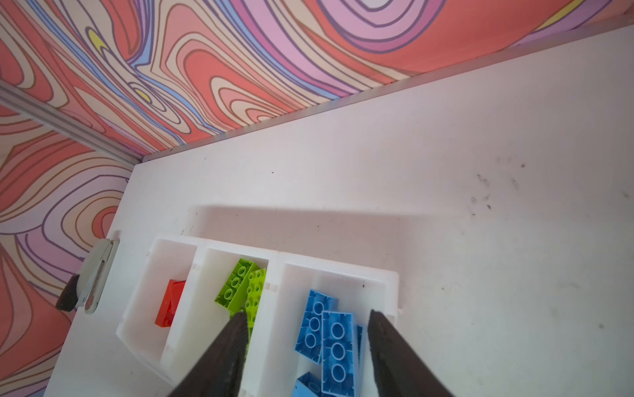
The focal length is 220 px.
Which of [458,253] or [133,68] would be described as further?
[133,68]

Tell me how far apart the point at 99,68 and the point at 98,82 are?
1.75 inches

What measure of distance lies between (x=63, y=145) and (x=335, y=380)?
2.599 feet

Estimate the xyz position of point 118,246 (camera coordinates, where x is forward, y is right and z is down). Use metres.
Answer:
(0.542, -0.453, 0.114)

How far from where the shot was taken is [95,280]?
1.678ft

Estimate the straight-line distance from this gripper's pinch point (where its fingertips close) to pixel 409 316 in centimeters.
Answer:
19.3

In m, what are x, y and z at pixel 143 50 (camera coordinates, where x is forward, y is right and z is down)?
(0.388, -0.281, -0.240)

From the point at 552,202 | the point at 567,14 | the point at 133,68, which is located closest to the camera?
the point at 552,202

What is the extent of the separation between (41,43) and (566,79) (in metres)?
0.801

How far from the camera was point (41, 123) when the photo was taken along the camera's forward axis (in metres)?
0.536

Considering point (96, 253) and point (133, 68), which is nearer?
point (133, 68)

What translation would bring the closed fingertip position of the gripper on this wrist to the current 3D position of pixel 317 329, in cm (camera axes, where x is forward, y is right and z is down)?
(15.1, 1.5, 8.6)

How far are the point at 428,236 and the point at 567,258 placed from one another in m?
0.110

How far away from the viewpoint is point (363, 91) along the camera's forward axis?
400 mm

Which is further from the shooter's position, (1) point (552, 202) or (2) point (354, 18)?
(2) point (354, 18)

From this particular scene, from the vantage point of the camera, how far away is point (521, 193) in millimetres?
232

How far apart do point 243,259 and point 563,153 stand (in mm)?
392

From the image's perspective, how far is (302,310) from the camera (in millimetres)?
256

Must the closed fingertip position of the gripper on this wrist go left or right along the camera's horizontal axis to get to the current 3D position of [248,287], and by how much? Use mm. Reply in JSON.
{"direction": "left", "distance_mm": 73}

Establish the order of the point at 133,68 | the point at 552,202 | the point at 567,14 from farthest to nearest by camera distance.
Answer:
the point at 133,68 > the point at 567,14 > the point at 552,202

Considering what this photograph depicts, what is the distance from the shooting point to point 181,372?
0.865 ft

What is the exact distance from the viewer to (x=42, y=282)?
0.516 m

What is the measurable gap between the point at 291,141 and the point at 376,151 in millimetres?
159

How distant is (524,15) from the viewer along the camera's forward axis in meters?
0.279

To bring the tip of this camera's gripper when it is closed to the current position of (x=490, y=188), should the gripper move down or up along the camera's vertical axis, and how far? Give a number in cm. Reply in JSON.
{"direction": "up", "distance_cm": 6.0}

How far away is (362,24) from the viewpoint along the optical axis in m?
0.312

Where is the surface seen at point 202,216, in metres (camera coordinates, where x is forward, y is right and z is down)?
(0.446, -0.205, 0.036)
